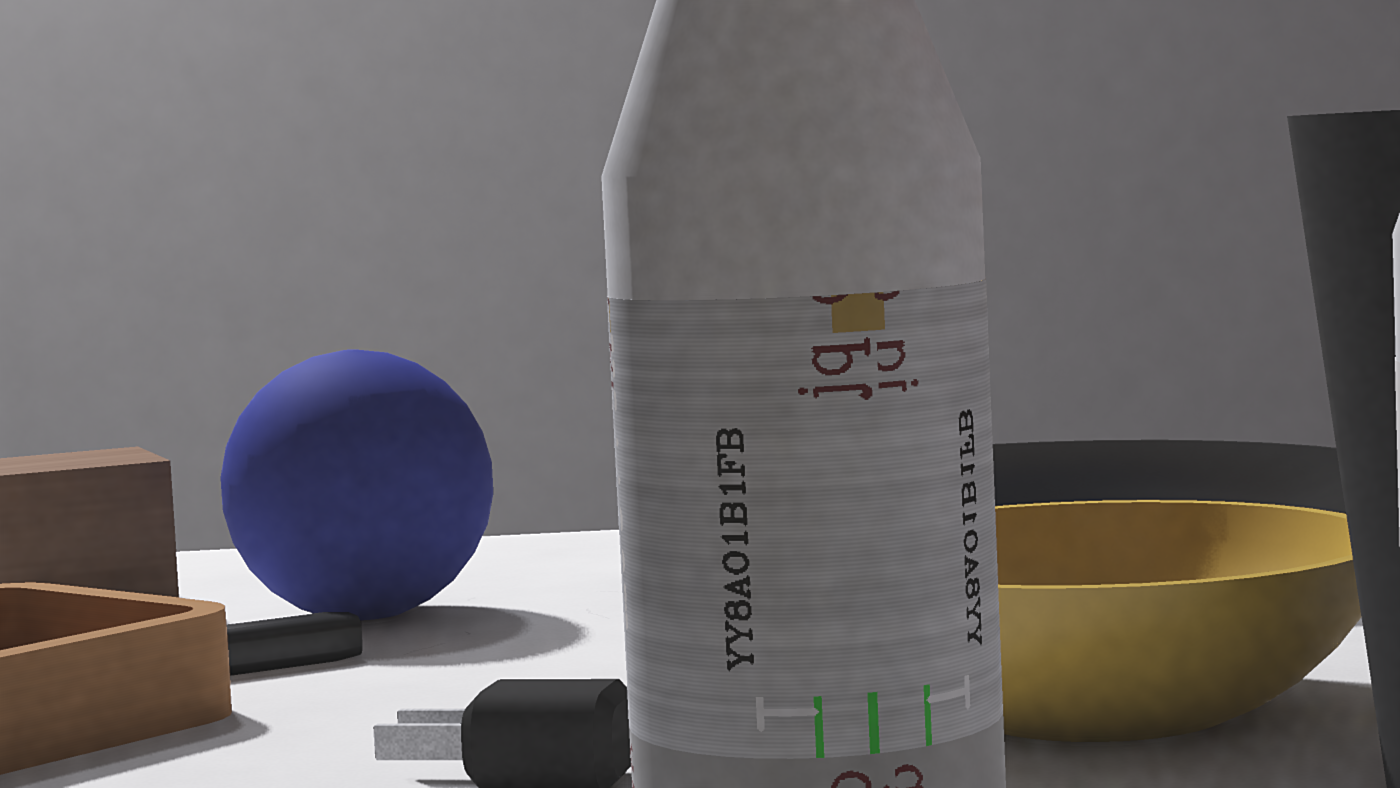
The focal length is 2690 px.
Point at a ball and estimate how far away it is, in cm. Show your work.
Pixel: (356, 484)
Edges: (223, 465), (491, 502)
Apparent size = √((491 - 223)² + (502 - 465)²) = 271 px
Physical size ≈ 6.5 cm
Depth = focal length × physical size / apparent size = 2690 × 6.5 / 271 = 64.5 cm
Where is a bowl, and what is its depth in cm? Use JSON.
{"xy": [1163, 630], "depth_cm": 46.1}
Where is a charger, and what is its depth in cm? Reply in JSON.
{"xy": [523, 734], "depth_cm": 46.8}
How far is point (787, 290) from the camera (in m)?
0.324
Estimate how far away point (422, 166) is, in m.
3.421
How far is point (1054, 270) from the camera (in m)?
3.606
